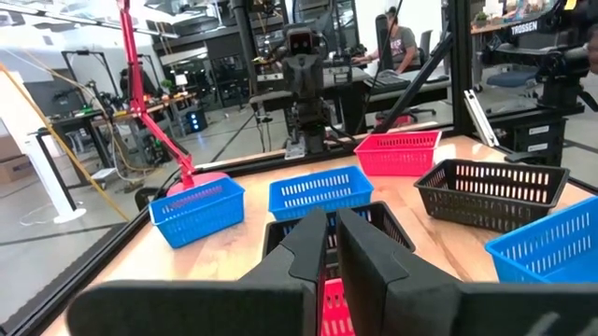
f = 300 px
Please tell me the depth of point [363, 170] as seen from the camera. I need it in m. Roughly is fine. about 0.6 m
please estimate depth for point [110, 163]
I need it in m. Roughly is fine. about 4.3 m
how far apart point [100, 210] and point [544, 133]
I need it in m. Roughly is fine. about 3.7 m
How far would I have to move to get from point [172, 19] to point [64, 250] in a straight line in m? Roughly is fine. about 3.3 m
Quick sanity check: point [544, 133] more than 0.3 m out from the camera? yes
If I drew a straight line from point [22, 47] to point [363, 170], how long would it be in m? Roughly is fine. about 4.6 m
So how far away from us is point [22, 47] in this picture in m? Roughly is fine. about 3.4 m
